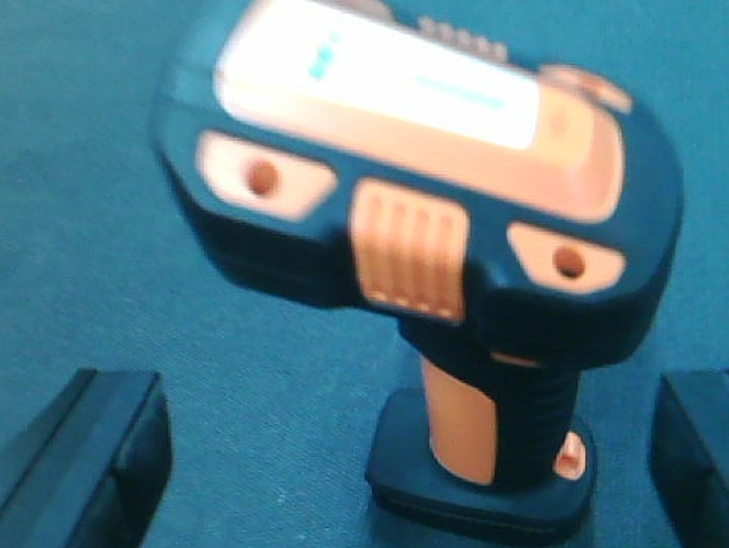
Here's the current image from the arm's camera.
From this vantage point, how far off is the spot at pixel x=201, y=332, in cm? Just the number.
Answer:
33.6
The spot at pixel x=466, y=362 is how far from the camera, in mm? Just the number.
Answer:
186
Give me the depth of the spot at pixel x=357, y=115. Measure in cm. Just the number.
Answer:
13.0
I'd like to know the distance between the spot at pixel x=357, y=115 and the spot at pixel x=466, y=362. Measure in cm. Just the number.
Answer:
7.9
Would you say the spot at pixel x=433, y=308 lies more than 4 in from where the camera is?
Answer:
yes
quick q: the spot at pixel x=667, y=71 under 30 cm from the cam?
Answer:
no
